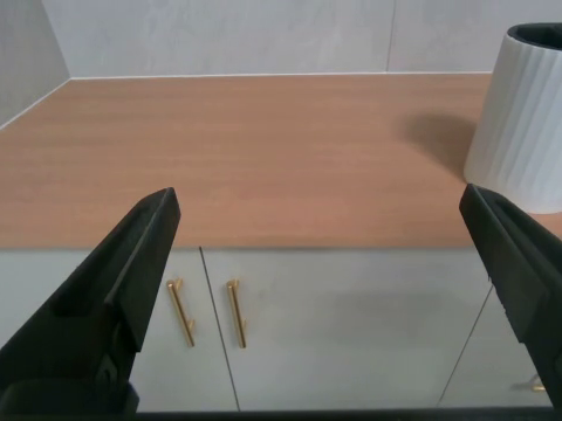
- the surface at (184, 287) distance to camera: 22 inches.
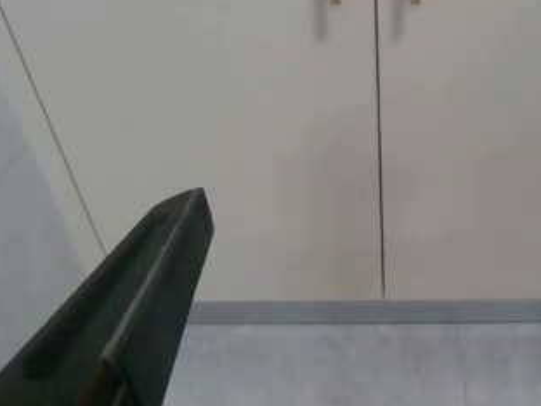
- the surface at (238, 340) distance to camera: 40 inches.
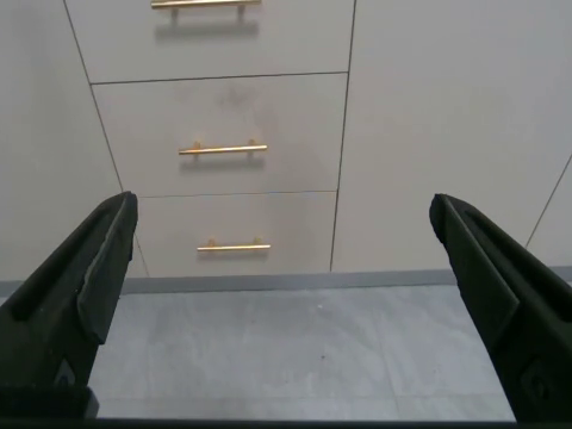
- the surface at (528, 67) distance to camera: 25 inches.
